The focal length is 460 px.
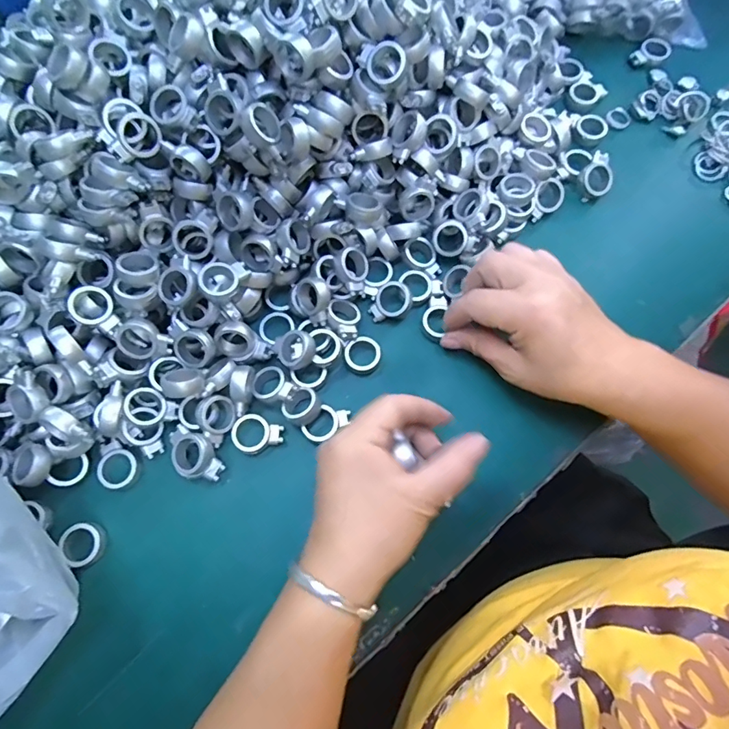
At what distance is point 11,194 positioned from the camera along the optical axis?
0.291 m

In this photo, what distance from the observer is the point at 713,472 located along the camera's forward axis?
28.6 cm

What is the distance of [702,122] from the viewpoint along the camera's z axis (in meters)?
0.389

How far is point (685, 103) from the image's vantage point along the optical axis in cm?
39.1

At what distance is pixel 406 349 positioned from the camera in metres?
0.338

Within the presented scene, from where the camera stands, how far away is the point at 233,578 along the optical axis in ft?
0.966

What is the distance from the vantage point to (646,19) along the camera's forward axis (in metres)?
0.411

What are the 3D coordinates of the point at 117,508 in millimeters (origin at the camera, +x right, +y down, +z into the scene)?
(-161, 94, 299)

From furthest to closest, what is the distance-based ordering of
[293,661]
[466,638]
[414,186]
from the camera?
1. [414,186]
2. [466,638]
3. [293,661]

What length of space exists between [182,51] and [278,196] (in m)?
0.102

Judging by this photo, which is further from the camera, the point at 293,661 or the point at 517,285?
the point at 517,285

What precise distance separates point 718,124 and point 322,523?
1.507ft

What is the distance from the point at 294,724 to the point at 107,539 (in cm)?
16.0

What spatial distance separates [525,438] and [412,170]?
0.686 ft

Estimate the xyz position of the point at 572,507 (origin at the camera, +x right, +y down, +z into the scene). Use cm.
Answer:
(17.1, 11.8, 37.7)

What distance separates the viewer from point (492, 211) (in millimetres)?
347

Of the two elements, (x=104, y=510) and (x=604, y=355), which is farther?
(x=104, y=510)

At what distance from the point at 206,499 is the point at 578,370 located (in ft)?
0.821

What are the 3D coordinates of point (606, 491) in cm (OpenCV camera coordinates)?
(20.4, 10.7, 38.6)

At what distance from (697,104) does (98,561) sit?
57.8cm

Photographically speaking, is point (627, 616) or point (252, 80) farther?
point (252, 80)

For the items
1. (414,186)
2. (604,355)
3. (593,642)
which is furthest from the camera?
(414,186)

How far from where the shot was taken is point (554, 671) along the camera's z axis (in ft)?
0.699
